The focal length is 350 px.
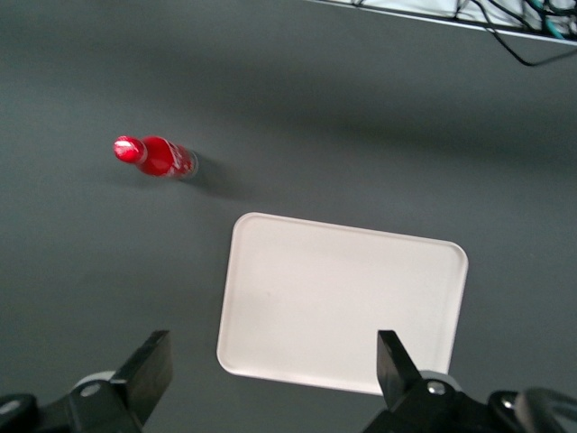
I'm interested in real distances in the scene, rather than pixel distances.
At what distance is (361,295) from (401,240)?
110mm

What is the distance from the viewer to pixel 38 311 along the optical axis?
55.9 centimetres

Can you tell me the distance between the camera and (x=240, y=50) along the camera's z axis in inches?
21.45

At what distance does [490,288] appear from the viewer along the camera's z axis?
573 mm

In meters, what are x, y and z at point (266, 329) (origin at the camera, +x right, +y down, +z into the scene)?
(-0.043, 0.184, 0.566)

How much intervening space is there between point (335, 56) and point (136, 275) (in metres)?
0.474

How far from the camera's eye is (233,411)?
0.573 m

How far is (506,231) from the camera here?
1.866 ft

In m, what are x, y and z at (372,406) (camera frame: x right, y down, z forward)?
(0.134, 0.318, 0.578)

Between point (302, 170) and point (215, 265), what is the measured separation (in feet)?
0.683

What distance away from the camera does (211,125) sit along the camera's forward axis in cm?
54.9

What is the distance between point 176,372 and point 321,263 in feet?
0.978

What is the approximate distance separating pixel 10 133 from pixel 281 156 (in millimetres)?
431

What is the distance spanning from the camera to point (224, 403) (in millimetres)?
572

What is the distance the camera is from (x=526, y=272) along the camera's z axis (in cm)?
57.3

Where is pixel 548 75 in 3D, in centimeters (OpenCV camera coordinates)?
(41.5, -23.0, 55.8)

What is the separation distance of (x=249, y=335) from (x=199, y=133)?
1.095 feet

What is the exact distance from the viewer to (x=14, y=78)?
540 millimetres
